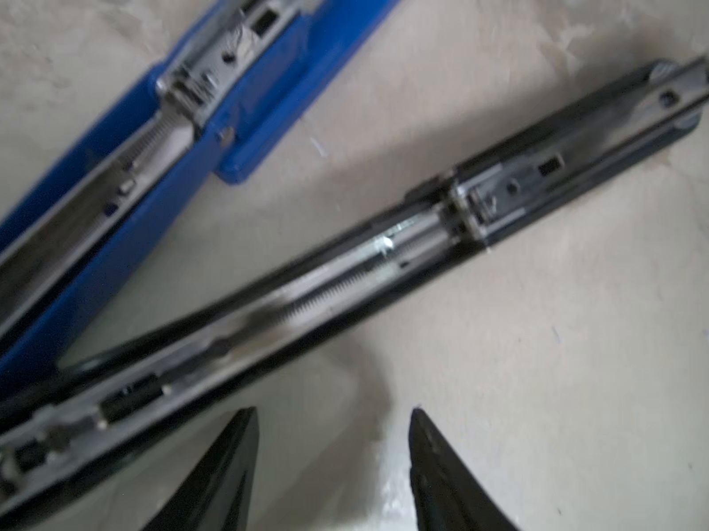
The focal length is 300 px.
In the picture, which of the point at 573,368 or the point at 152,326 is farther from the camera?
the point at 573,368

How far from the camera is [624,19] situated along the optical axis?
15.0 cm

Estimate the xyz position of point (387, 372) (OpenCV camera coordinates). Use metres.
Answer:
(0.011, 0.036, 0.109)

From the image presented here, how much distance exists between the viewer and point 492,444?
117 mm

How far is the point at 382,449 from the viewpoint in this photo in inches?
4.19

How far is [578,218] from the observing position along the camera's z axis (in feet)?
0.440

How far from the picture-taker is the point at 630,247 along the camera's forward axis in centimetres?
13.9

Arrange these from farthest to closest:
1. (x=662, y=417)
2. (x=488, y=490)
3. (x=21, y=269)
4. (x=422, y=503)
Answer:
(x=662, y=417) → (x=488, y=490) → (x=422, y=503) → (x=21, y=269)

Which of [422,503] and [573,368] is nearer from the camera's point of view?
[422,503]

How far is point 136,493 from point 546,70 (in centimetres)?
21.5

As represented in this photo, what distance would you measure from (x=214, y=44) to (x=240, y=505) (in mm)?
119

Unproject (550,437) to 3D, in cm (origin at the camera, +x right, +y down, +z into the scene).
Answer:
(7.4, 6.1, 12.3)

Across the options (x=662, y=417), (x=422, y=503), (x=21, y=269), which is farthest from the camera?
(x=662, y=417)

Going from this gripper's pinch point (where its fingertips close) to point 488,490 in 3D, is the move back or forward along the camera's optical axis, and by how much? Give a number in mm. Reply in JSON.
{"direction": "forward", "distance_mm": 20}

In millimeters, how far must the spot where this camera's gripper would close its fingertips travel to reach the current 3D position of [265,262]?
54

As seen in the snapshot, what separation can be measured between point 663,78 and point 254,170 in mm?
156

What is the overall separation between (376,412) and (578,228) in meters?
0.110

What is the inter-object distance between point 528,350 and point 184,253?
13.2cm

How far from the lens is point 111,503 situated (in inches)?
3.34

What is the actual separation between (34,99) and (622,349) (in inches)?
9.25

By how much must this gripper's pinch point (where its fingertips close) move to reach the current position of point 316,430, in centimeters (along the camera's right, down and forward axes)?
(-0.4, 0.4, 0.6)

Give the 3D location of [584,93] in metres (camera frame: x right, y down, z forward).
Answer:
(0.102, -0.073, 0.140)

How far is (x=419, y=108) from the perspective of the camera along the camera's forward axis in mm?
120

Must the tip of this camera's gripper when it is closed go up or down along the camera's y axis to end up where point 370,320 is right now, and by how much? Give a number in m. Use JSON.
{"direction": "up", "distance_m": 0.030}

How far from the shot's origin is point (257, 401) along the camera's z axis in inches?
3.83

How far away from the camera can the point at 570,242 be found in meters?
0.132

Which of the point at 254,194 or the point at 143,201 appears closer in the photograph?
the point at 143,201
